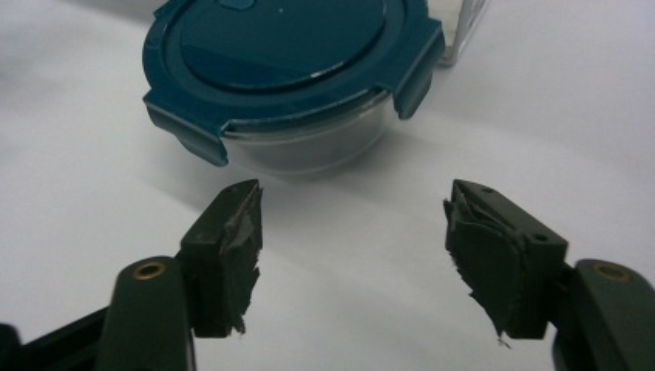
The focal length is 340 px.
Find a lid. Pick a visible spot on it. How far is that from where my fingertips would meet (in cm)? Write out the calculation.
Where the fingertips would meet: pixel (353, 204), depth ~ 11.2 cm
Lid: pixel (258, 64), depth ~ 16.0 cm
Forward = object depth - fingertip depth = 16.0 - 11.2 = 4.8 cm
Right of the fingertips ~ -4.1 cm
Down from the fingertips ~ -6.4 cm
Straight-line distance = sqrt(forward**2 + right**2 + down**2) = sqrt(4.8**2 + (-4.1)**2 + (-6.4)**2) = 9.0 cm
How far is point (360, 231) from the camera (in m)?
0.186
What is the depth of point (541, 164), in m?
0.192
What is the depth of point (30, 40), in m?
0.324
